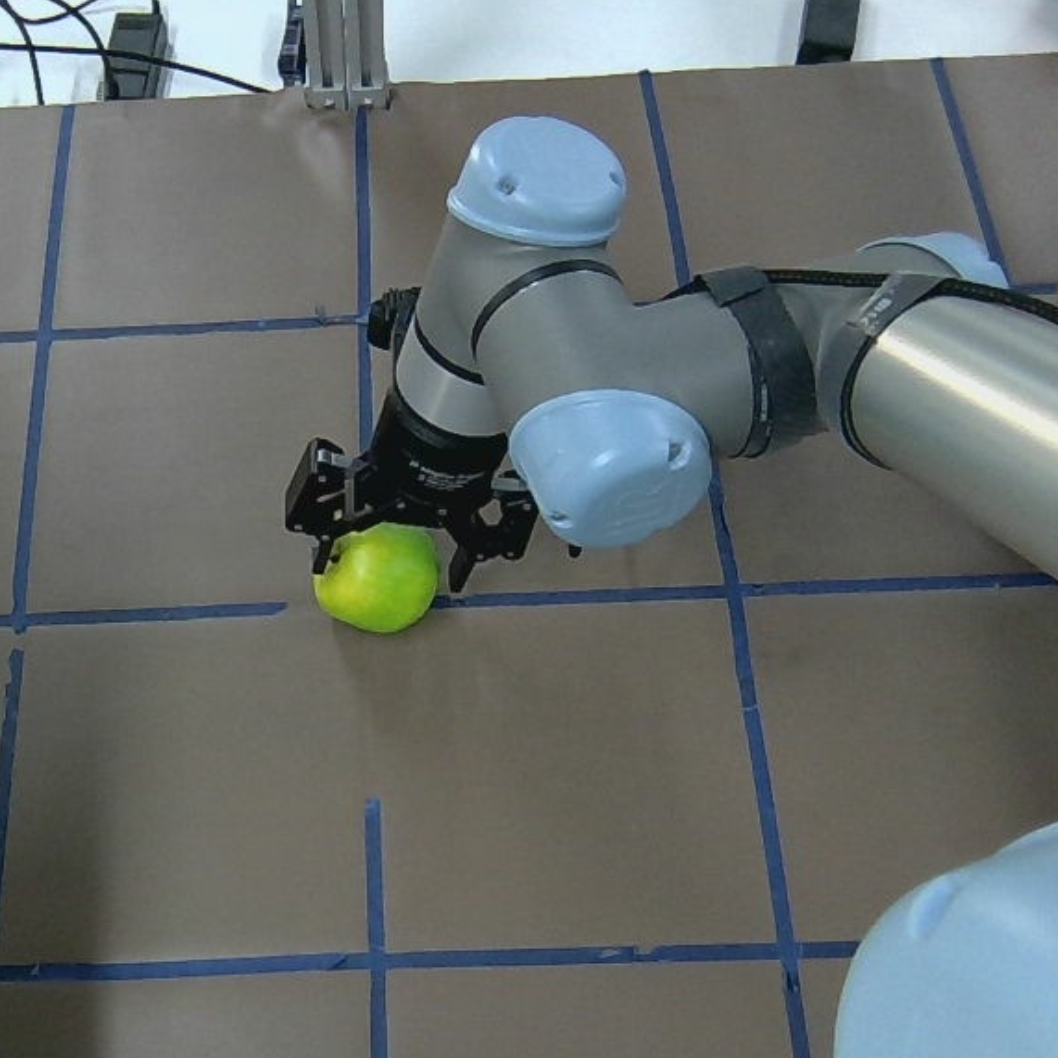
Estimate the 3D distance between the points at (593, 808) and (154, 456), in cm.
40.0
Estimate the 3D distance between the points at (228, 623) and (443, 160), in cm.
43.7
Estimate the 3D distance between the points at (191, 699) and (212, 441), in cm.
20.1
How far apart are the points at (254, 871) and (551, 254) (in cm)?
42.3
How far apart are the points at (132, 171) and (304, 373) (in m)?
0.246
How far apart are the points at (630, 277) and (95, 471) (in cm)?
43.0
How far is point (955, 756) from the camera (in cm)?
82.2
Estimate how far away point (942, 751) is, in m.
0.826
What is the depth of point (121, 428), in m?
0.952
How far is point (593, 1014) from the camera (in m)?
0.768
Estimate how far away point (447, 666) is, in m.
0.864
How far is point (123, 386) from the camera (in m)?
0.975
